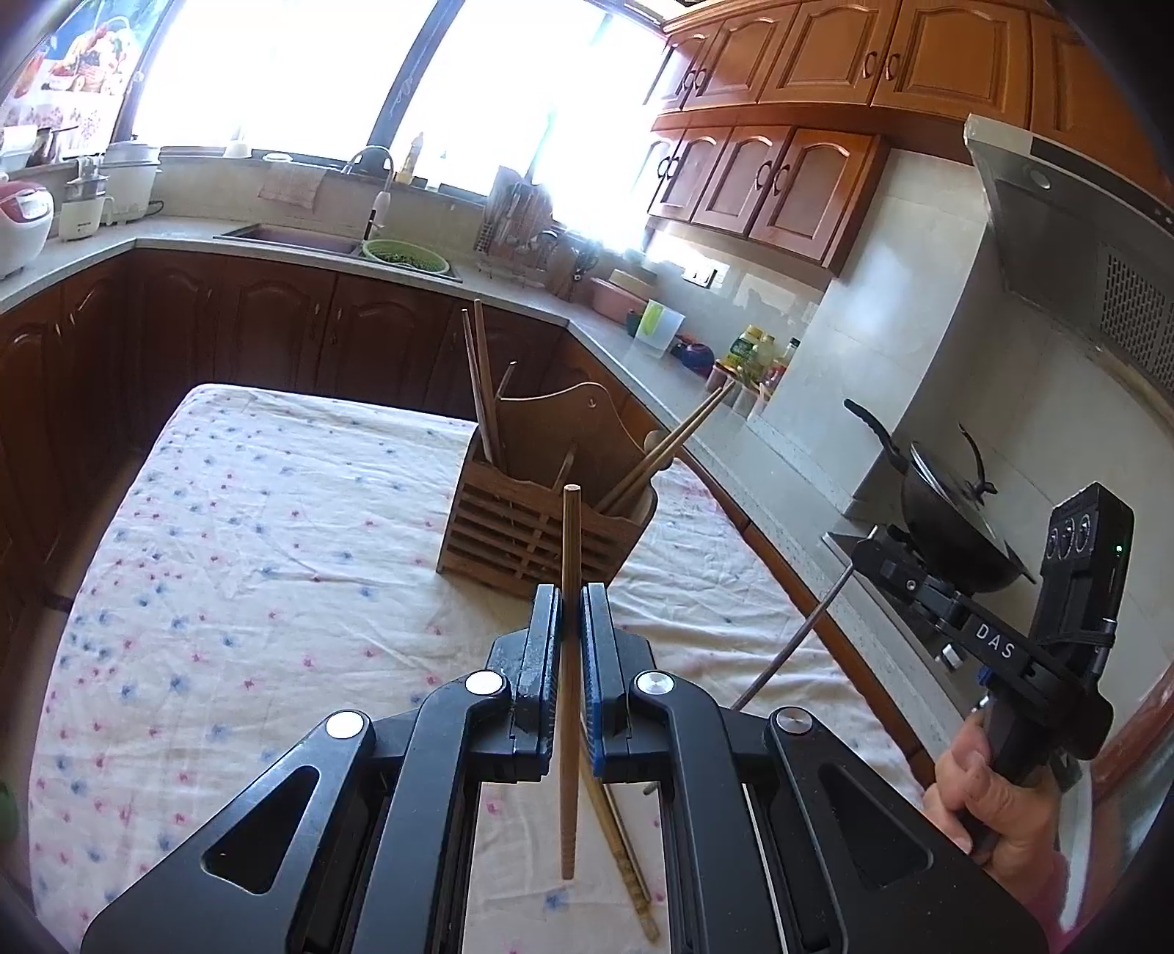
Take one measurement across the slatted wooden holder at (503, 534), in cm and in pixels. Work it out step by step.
Real size ≈ 18.7 cm
Opposite edges: (527, 597), (589, 382)
Size in pixels = √((589 - 527)² + (597 - 382)²) = 224 px
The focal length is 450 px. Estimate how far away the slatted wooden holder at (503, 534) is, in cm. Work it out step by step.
Distance from the camera = focal length · real size / size in pixels = 450 · 18.7 / 224 = 37.6 cm
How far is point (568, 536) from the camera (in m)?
0.137
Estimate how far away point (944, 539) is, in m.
0.531
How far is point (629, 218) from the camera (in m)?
1.805
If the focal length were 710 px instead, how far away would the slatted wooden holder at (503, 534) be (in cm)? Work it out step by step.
Distance from the camera = focal length · real size / size in pixels = 710 · 18.7 / 224 = 59.3 cm
